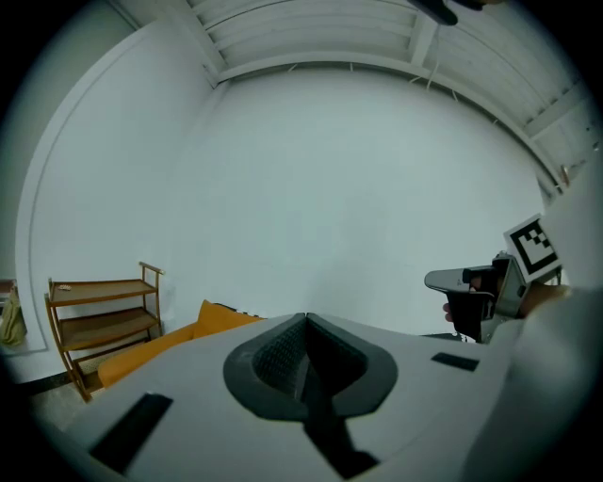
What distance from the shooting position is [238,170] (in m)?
0.853

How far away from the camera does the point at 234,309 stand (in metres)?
0.757

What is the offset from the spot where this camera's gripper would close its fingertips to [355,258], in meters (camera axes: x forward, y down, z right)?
(0.602, 0.029, 0.264)

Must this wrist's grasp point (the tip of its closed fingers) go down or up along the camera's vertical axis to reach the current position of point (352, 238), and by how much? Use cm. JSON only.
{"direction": "up", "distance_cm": 7.4}

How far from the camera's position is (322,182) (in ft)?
2.554

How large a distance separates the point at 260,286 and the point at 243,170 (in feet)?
2.456

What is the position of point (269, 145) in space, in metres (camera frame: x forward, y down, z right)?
(0.849, -0.666, -0.228)

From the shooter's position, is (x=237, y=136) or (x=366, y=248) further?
(x=237, y=136)

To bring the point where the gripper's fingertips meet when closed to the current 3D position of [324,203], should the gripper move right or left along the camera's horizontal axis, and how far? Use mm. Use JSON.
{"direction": "right", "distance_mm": 110}

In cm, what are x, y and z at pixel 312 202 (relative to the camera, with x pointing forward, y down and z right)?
(77.2, -22.1, 5.0)

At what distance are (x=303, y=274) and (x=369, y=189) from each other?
0.603 metres

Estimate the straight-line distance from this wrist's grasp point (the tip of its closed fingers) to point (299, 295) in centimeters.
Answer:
65.4

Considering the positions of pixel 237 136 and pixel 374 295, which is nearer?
pixel 374 295

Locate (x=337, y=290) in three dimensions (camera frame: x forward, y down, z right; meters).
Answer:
(0.703, 0.248, 0.178)

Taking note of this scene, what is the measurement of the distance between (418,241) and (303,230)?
65.8 cm

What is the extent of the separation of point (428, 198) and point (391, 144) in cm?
42.8

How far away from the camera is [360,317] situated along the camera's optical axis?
0.671 m

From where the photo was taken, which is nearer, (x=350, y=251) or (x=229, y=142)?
(x=350, y=251)

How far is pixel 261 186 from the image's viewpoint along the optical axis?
0.820 m

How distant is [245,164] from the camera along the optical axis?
0.853 meters

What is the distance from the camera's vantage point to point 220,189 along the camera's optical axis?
855 mm

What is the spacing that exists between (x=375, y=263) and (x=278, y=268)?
0.518 meters

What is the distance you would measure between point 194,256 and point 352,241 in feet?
3.318

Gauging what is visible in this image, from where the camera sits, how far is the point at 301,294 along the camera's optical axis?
2.370 ft

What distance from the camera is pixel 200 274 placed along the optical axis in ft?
2.684
